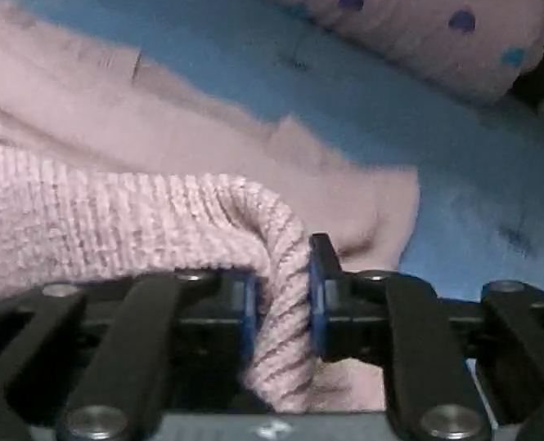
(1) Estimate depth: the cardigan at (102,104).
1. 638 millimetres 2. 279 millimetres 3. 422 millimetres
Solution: 3
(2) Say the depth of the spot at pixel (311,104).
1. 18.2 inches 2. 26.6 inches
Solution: 2
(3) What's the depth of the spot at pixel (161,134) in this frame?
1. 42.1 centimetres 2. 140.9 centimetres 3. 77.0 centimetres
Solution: 1
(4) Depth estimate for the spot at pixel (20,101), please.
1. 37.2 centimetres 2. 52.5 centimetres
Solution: 1
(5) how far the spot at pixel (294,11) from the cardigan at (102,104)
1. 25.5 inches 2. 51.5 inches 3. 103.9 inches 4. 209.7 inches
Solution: 1
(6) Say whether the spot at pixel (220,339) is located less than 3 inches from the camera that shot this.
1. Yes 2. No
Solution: 2
